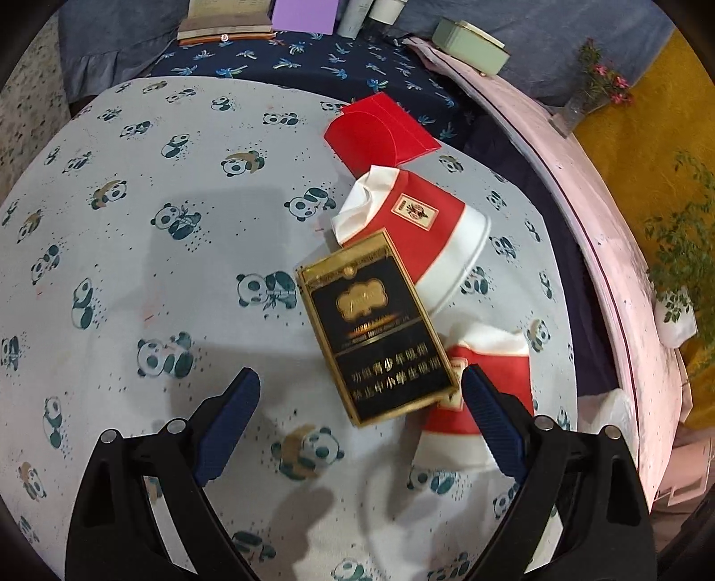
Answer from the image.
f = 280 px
pixel of the black-and-gold cardboard pack: x=376, y=326
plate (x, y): Plate not found
